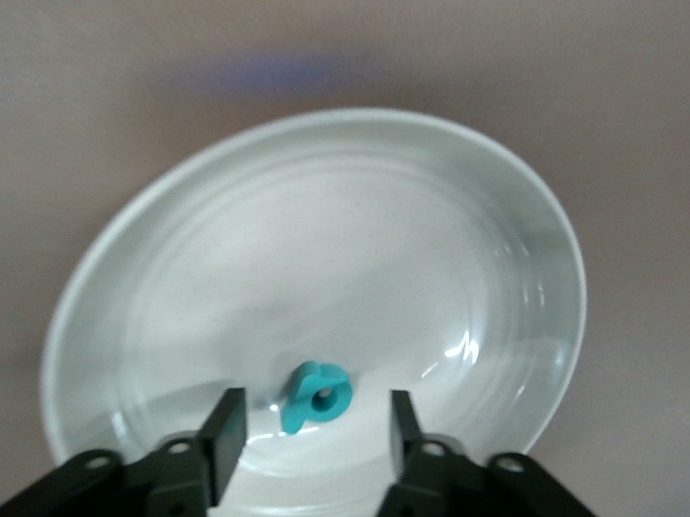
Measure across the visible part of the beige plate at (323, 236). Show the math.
Real span ≈ 18.7 cm
Edge pixels: (55, 312), (585, 312)
Span in pixels = 585 - 55 = 530 px
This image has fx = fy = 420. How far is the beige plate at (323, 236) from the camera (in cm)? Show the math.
Distance = focal length × real span / span in pixels = 420 × 18.7 / 530 = 14.8 cm
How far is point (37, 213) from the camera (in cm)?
12.8
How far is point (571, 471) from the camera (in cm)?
25.2
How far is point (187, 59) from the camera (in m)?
0.123
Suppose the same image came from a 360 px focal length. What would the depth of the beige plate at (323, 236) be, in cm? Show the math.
Distance = focal length × real span / span in pixels = 360 × 18.7 / 530 = 12.7 cm
